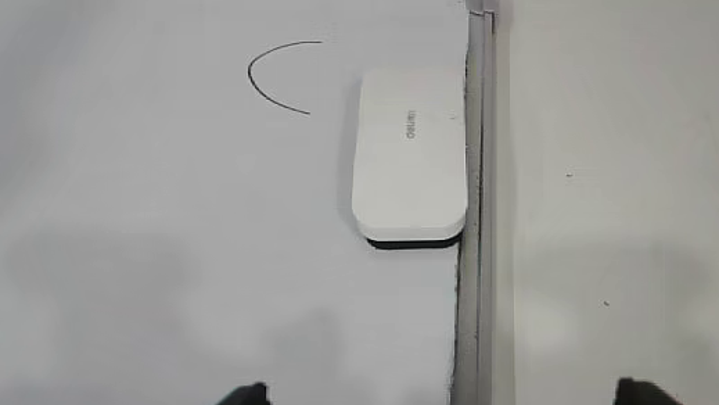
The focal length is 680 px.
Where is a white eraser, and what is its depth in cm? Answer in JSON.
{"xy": [410, 176], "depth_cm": 38.7}
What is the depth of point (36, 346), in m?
0.348
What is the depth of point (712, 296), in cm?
36.6
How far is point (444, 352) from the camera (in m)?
0.340
